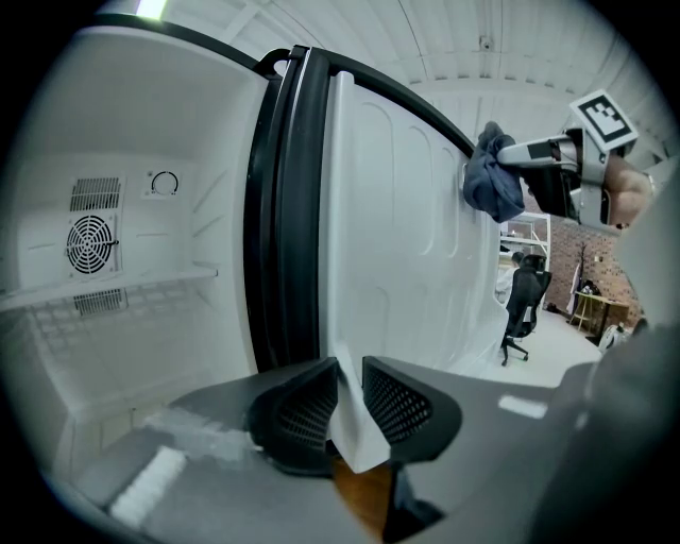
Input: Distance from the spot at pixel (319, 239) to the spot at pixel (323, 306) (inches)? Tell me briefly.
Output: Somewhere around 1.8 inches.
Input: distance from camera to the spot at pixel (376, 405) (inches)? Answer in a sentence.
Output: Its depth is about 3.2 inches.
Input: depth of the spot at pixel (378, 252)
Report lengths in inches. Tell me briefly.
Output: 5.3 inches.
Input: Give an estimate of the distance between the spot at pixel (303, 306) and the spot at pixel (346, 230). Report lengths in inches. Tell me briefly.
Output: Estimated: 2.4 inches.
